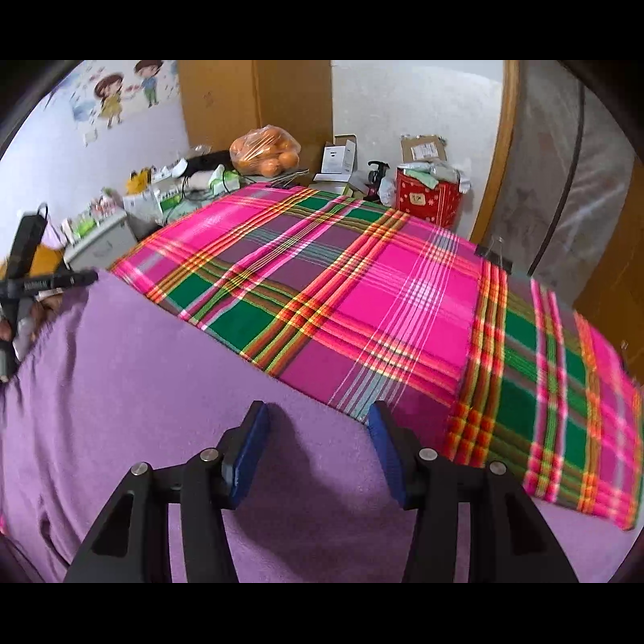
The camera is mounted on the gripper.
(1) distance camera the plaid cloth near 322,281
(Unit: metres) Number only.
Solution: 0.190
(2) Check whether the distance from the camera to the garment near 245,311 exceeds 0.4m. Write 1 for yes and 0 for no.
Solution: 0
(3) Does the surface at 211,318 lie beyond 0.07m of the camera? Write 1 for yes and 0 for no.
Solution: 1
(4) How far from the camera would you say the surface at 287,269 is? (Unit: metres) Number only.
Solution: 0.201
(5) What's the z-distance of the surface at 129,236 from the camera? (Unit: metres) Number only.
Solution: 0.906
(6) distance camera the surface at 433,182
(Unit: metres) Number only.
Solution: 0.808
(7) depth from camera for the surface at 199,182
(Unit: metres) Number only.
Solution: 0.739
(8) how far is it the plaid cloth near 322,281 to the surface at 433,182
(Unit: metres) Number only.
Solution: 1.011
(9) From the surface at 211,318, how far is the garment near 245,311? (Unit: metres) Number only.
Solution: 0.027
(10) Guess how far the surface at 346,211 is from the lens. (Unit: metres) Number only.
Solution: 0.273
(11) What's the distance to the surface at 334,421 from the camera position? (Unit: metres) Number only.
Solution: 0.120
